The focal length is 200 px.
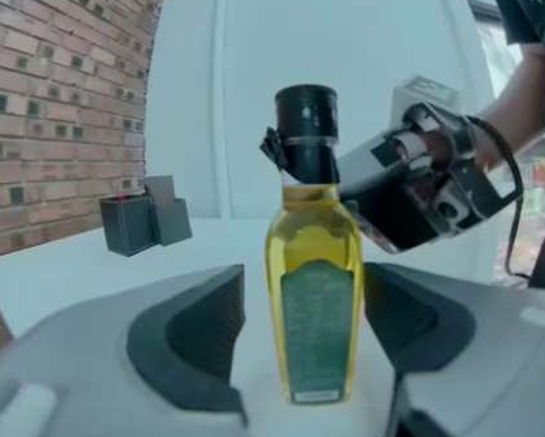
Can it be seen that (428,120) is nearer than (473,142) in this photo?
No

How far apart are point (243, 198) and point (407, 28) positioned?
0.86m

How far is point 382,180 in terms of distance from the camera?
125 millimetres

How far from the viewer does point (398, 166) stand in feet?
0.40

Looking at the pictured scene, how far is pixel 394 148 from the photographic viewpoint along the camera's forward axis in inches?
4.83

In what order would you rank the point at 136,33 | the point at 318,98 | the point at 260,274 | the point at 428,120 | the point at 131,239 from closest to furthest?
the point at 318,98 < the point at 428,120 < the point at 260,274 < the point at 131,239 < the point at 136,33

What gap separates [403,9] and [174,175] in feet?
3.58

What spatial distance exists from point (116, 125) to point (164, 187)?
16.60 inches

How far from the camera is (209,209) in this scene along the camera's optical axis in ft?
2.35

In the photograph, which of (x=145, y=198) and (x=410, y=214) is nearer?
(x=410, y=214)

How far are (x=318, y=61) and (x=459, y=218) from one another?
0.64 metres

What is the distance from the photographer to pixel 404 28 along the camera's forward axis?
14.82 inches

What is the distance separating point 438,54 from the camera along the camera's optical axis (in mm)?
372

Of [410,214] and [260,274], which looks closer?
[410,214]

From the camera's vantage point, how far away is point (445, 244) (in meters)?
0.30

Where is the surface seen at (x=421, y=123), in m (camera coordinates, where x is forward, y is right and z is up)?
(0.124, 0.127, 0.075)

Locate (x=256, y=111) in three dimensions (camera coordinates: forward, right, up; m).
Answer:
(0.591, -0.062, 0.353)

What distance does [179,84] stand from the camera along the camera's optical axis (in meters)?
0.63

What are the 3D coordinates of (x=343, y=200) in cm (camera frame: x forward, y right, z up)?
(14.0, 5.2, 1.2)

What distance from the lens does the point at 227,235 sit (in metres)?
0.52

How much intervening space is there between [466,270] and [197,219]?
70.9 centimetres

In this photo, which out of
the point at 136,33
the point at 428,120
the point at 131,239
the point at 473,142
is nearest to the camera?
the point at 473,142

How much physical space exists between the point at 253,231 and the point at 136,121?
678 mm
